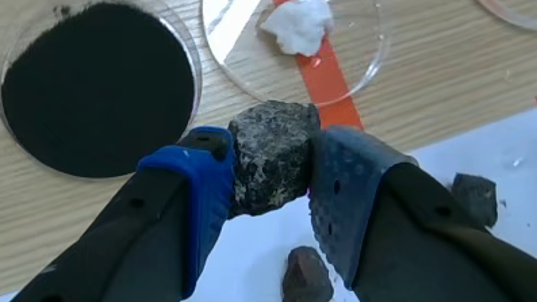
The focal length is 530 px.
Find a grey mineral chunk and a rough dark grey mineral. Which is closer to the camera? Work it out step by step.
Grey mineral chunk: pixel (272, 133), depth ≈ 14.9 cm
Rough dark grey mineral: pixel (306, 286), depth ≈ 21.6 cm
Compare the depths: 14.9 < 21.6
Closer to the camera: grey mineral chunk
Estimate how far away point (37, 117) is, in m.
0.23
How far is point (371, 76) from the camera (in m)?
0.26
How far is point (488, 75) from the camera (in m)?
0.27
